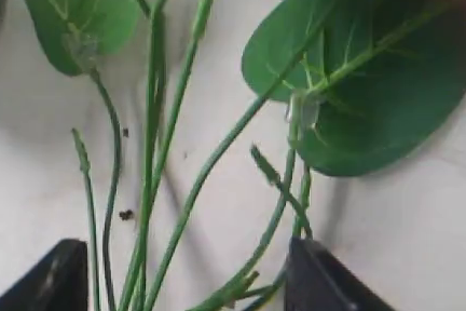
Please say whether the leaf at (377, 82) lies to the right of the robot's hand.
yes

How far should the fingers shift up or down, in the wrist frame, to be in line with the leaf at (377, 82)? Use a full sentence.
Measured in the wrist cam image, the leaf at (377, 82)'s vertical distance from the end effector's aim line is 2.1 cm up.

What's the approach-axis offset to the leaf at (377, 82) from the fingertips? Use a full sentence.
The axial distance from the jaws to the leaf at (377, 82) is 9.2 cm.

